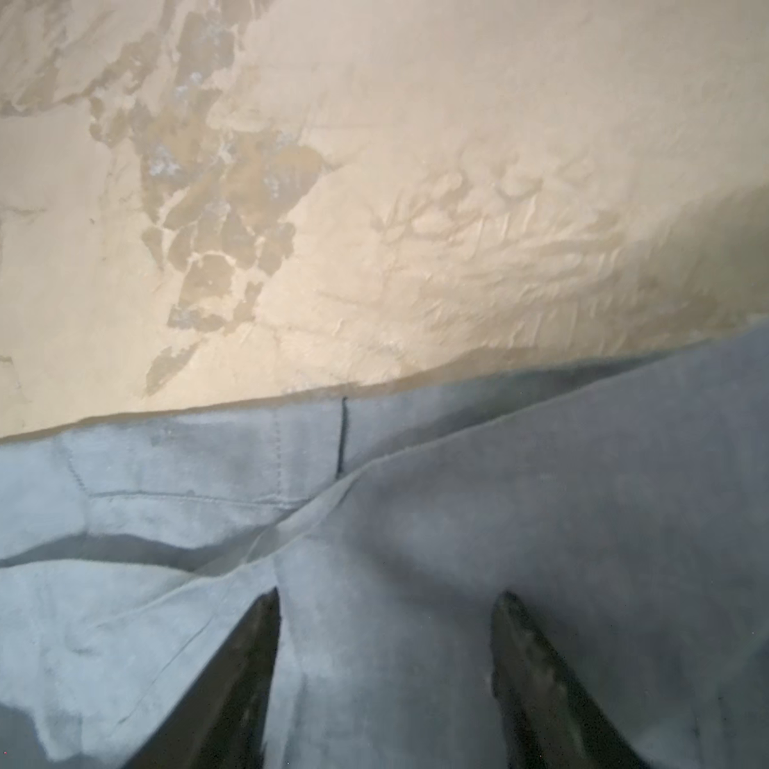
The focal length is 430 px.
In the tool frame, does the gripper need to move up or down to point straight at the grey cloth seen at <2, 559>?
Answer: Down
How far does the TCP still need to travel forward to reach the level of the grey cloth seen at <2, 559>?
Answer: 8.9 centimeters
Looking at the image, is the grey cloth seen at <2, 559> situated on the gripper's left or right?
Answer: Left
